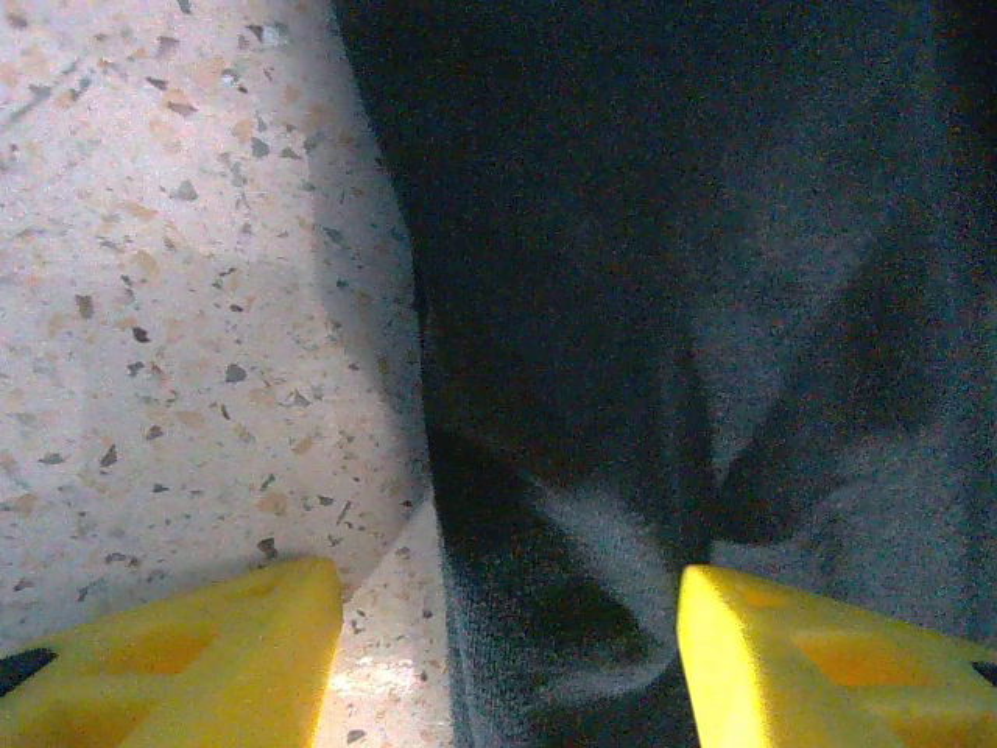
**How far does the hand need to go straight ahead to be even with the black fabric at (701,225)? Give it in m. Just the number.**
0.048

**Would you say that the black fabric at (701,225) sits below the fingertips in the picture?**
no

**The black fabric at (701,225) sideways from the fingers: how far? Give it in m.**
right: 0.036

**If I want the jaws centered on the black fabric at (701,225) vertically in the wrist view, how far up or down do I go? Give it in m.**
up: 0.046

